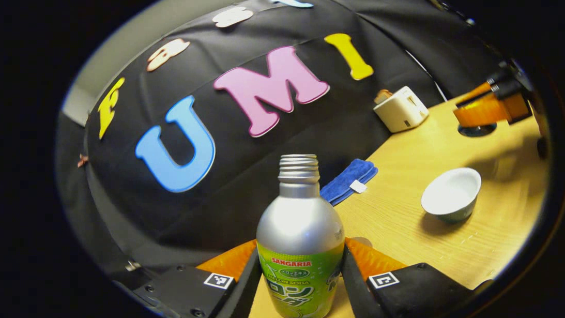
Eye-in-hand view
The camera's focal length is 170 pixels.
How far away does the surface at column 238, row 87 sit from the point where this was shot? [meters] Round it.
From the lens, the surface at column 238, row 87 is about 0.52 m away.
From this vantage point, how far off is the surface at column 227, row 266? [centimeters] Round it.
The depth of the surface at column 227, row 266 is 8 cm.
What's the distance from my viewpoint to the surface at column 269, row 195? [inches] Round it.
From the viewpoint of this photo, the surface at column 269, row 195 is 22 in away.
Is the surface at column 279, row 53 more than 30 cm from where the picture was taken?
Yes
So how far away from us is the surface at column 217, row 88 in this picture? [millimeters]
The range from the camera to the surface at column 217, row 88 is 507 mm.
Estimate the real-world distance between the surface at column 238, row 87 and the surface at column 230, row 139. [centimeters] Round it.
Measured point to point, the surface at column 238, row 87 and the surface at column 230, row 139 are 21 cm apart.
